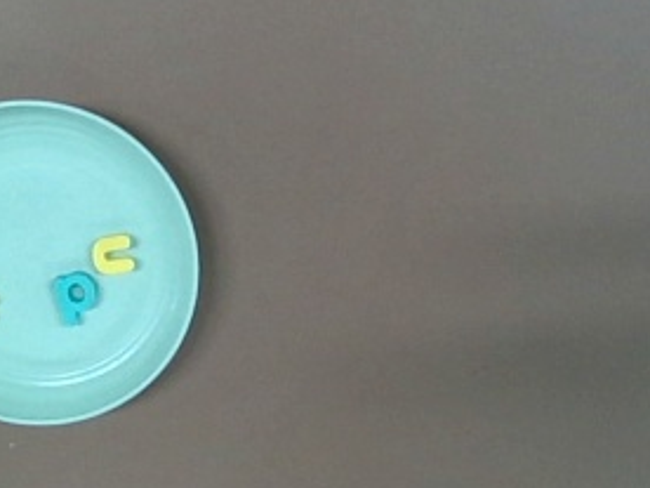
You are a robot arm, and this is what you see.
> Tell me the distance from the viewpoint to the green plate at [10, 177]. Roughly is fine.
53 cm.
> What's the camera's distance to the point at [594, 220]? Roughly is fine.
58 cm.
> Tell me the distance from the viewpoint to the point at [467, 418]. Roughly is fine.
60 cm.
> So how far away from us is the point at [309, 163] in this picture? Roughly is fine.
55 cm.
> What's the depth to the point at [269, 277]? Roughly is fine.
57 cm.
